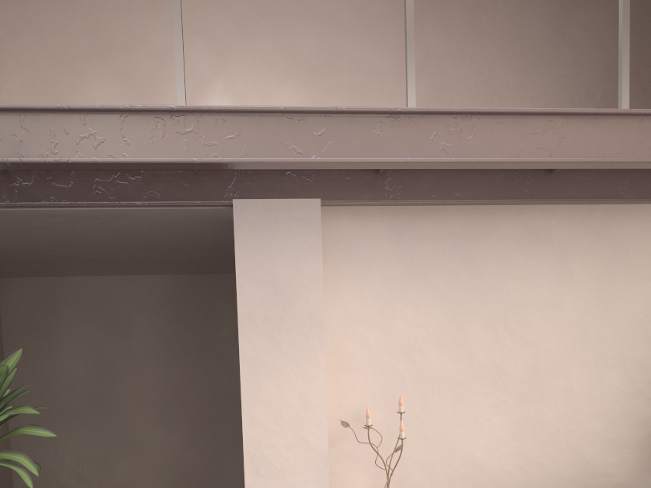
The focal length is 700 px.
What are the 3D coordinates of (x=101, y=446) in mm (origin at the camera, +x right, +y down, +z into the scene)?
(-1838, 1611, 5488)

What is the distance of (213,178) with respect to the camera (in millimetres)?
3475

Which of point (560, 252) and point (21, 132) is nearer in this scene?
point (21, 132)

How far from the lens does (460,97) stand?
5628 millimetres

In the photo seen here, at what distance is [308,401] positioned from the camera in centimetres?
318

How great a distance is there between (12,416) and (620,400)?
9.62ft

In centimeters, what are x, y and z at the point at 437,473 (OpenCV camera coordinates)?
(57, 114, 336)

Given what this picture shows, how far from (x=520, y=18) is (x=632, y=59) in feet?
3.04

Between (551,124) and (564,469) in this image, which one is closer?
(551,124)

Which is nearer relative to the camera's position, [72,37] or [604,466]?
[604,466]

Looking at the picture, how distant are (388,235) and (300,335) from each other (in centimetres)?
69

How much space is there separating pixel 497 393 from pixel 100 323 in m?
3.48

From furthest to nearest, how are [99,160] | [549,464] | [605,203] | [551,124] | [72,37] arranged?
[72,37], [605,203], [549,464], [551,124], [99,160]

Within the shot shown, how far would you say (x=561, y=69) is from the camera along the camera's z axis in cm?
575

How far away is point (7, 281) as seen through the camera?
5.64 meters

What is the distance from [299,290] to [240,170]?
0.66 m

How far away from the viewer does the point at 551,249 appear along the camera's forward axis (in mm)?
3608

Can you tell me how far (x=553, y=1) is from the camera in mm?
5821

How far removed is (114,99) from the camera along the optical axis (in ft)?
17.6

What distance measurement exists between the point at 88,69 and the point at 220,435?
285cm

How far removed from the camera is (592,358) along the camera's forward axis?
3.54 meters

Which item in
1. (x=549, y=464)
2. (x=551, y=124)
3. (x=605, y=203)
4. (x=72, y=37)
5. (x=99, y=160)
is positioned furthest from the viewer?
(x=72, y=37)

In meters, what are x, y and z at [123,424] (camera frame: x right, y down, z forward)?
(-1.66, 1.44, 5.54)
